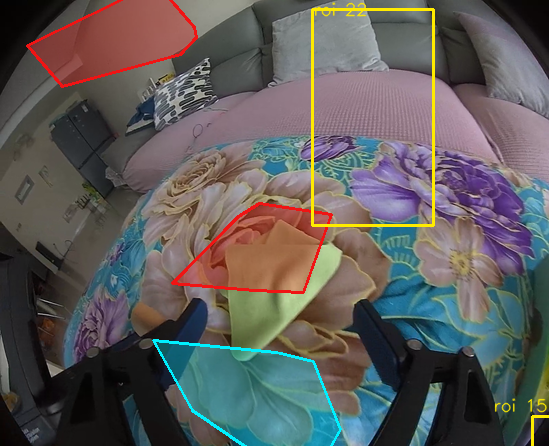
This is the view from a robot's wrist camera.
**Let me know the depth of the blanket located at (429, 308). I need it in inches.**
4.3 inches

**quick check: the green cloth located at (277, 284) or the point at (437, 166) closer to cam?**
the green cloth located at (277, 284)

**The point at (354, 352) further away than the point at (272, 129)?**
nope

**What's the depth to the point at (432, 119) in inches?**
8.8 inches

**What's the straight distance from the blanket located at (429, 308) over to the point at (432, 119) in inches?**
11.9 inches

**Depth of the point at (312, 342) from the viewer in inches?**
5.0 inches

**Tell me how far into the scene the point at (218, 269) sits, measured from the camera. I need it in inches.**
7.6 inches

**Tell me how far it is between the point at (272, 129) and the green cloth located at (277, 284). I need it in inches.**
12.4 inches

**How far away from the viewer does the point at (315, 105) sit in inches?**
13.9 inches

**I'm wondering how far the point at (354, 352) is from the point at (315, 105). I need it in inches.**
16.5 inches

